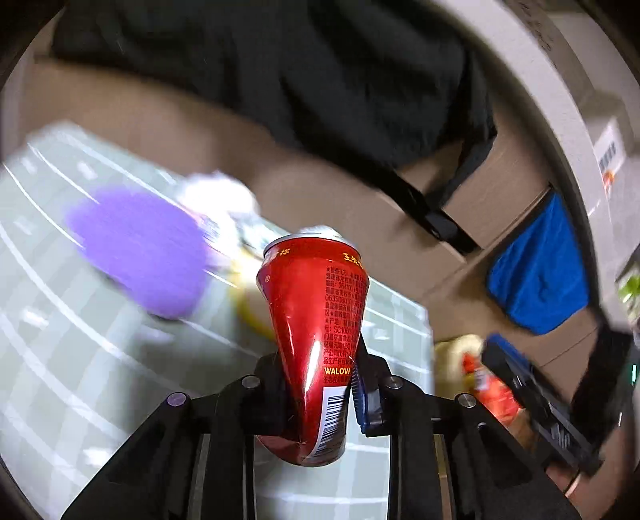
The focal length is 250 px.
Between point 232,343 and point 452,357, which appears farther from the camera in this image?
point 452,357

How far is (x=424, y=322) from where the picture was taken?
321 mm

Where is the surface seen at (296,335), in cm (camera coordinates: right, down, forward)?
(-0.9, 2.4, 8.6)

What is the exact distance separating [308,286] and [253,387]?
4.2 cm

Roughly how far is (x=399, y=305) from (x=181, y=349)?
260 mm

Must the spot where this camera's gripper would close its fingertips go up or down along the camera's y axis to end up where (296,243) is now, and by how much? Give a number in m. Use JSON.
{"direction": "up", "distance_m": 0.045}

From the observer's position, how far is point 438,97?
5.49 inches

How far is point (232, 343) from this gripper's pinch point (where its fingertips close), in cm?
8.4

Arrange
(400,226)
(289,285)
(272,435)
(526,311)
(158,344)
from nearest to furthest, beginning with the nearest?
(272,435) → (289,285) → (158,344) → (400,226) → (526,311)

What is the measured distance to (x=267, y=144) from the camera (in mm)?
202

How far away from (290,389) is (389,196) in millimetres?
201

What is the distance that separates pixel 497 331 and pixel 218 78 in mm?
525

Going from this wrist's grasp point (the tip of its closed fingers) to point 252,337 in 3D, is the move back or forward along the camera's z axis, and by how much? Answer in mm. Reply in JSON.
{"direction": "forward", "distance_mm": 58}

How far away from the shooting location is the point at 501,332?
35.3 cm

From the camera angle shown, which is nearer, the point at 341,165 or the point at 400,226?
the point at 341,165

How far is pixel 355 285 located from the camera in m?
0.101

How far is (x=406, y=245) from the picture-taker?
10.21 inches

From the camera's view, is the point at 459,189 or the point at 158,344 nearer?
the point at 158,344

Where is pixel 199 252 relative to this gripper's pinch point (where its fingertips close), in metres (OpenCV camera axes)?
(-0.079, -0.046, 0.017)

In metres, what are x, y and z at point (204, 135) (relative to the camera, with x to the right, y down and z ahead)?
(-0.114, -0.132, 0.196)

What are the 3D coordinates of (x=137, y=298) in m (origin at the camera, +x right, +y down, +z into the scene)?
(-0.112, 0.018, 0.120)

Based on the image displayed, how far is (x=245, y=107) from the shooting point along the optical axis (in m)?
0.153

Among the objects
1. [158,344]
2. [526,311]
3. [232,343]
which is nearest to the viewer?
[158,344]

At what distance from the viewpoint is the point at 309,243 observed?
10.0 cm

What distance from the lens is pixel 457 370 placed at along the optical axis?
28.9 cm

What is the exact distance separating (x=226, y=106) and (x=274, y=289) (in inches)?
6.74

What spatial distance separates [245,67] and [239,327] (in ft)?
0.653
